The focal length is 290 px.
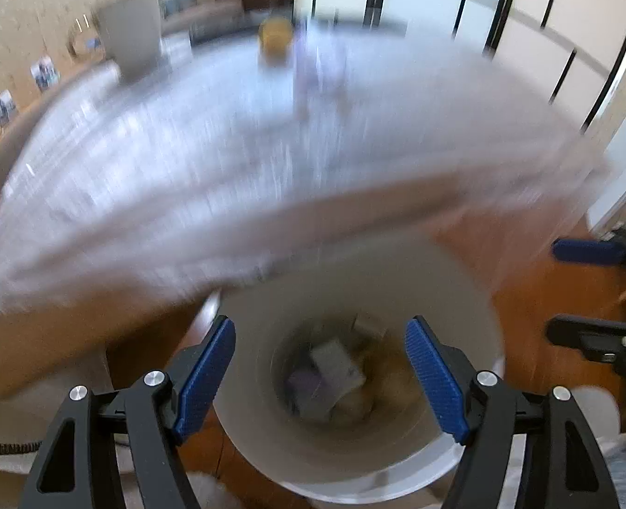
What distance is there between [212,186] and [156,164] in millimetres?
48

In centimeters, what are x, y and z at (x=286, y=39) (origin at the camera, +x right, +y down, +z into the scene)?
(-2.7, -21.2, 22.4)

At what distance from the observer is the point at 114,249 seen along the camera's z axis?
0.118 meters

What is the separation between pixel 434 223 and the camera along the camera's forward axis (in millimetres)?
140

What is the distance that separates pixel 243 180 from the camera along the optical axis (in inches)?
5.58

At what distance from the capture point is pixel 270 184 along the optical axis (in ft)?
0.460

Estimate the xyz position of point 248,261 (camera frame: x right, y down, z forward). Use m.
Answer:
(-0.027, 0.003, 0.116)

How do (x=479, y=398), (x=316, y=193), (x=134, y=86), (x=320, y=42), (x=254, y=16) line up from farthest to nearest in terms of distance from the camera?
(x=254, y=16) → (x=320, y=42) → (x=134, y=86) → (x=316, y=193) → (x=479, y=398)

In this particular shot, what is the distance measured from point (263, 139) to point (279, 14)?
316 mm

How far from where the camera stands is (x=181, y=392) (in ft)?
0.223

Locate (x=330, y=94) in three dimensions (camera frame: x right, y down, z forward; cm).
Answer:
(1.3, -12.2, 19.3)

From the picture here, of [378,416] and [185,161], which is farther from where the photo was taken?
[378,416]

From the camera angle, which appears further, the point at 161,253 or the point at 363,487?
the point at 363,487

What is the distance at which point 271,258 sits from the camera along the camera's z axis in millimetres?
117

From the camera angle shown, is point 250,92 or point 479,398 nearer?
point 479,398

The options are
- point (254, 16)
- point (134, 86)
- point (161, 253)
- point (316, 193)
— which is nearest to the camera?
point (161, 253)

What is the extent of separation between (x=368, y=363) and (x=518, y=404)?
0.330m

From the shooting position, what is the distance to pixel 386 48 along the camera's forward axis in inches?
10.53

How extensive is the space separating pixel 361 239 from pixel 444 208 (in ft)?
0.174

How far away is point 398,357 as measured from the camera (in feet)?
1.216

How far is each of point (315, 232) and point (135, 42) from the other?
34.1cm

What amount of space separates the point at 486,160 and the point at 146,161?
0.740ft

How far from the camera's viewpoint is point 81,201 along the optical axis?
0.441 feet
